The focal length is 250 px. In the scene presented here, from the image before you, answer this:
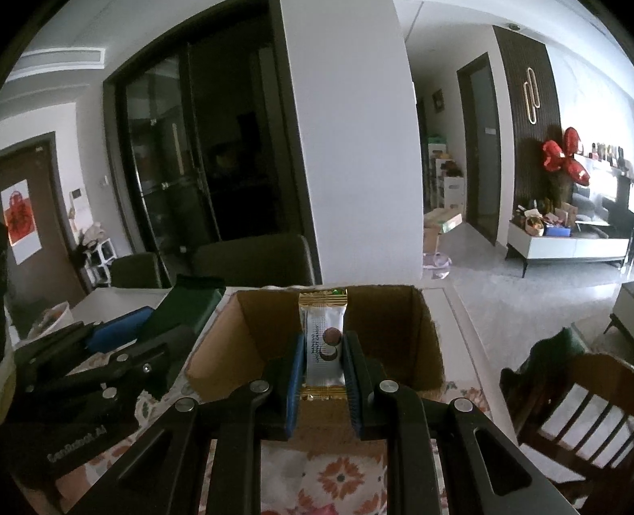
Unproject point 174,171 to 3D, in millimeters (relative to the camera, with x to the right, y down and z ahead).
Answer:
(-999, -616, 1467)

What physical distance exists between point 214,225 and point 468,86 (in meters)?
3.27

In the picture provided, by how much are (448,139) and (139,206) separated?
3934mm

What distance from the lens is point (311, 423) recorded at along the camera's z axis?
0.609 ft

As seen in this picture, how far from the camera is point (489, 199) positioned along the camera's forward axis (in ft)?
7.69

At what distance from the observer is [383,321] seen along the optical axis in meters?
0.29

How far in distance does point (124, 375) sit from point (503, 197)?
2704 millimetres

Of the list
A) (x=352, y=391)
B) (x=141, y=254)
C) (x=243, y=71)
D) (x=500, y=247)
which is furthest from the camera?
(x=500, y=247)

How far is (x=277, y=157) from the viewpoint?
1.40 m

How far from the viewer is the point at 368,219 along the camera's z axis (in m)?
1.30

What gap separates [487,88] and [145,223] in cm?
355.8

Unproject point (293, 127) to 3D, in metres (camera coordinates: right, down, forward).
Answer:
(-0.123, -0.662, 1.139)

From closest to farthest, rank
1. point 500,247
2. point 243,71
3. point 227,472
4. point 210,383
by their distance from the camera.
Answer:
point 227,472
point 210,383
point 243,71
point 500,247

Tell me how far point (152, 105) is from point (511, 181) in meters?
3.01

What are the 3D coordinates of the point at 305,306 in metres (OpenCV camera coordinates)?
(-0.006, 0.025, 0.129)

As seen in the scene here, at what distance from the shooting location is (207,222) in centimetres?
158.9

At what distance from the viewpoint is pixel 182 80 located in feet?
3.83

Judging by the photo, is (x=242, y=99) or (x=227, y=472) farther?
(x=242, y=99)

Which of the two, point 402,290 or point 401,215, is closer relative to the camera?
point 402,290

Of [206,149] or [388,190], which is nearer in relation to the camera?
[388,190]

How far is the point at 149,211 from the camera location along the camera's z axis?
1632 millimetres

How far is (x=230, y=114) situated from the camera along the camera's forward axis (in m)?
1.31

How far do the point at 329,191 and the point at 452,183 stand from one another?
2443mm
